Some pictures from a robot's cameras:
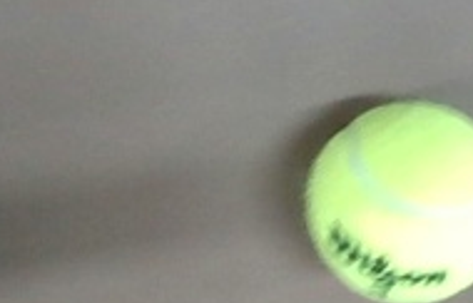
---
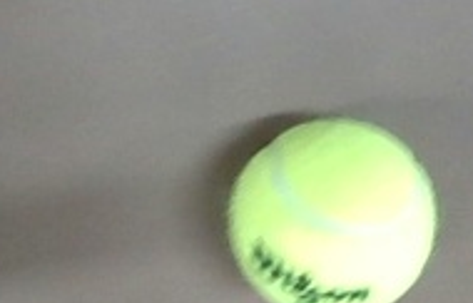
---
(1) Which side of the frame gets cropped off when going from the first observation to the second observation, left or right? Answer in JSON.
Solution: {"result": "left"}
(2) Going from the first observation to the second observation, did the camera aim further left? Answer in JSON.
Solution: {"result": "no"}
